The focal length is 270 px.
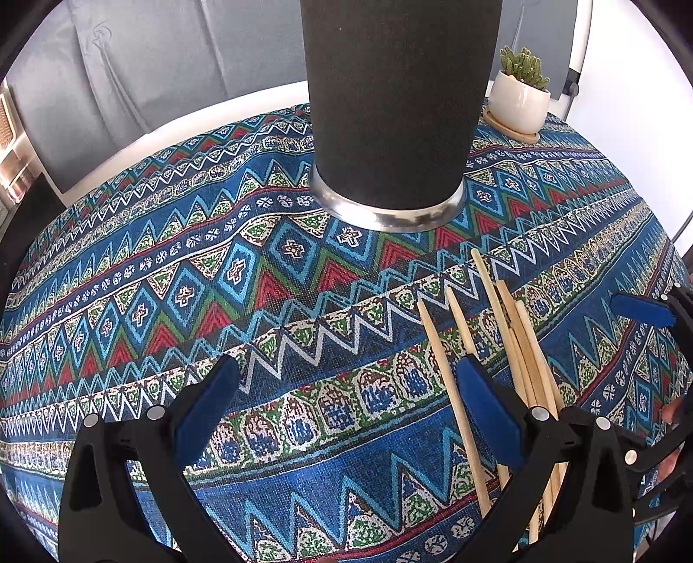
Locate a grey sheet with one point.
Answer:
(151, 74)

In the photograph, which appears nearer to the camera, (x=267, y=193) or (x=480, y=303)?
(x=480, y=303)

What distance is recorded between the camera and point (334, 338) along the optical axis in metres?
0.124

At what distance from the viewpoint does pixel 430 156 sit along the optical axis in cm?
12.5

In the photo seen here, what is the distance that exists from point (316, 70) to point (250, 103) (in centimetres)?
30.9

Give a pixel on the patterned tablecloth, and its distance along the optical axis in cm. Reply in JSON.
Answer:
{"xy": [216, 303], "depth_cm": 13.5}

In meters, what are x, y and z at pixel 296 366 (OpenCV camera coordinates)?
(-0.022, 0.038, 0.116)

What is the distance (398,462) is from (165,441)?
0.090 meters

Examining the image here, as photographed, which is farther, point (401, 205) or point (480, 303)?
point (401, 205)

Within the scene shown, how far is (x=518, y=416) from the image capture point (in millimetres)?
64

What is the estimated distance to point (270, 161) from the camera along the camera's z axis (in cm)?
18.9

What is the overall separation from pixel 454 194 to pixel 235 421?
0.184 metres

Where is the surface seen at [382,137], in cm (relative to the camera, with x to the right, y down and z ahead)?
(1.8, -7.1, 11.7)

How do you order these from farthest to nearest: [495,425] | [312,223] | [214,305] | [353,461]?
[312,223] → [214,305] → [353,461] → [495,425]

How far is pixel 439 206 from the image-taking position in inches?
6.23

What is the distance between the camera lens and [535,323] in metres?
0.123

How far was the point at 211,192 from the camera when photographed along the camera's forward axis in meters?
0.189

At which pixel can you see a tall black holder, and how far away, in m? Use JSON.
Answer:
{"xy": [399, 100], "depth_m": 0.098}

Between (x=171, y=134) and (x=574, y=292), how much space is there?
1.716ft

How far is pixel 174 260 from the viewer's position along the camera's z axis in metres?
0.152
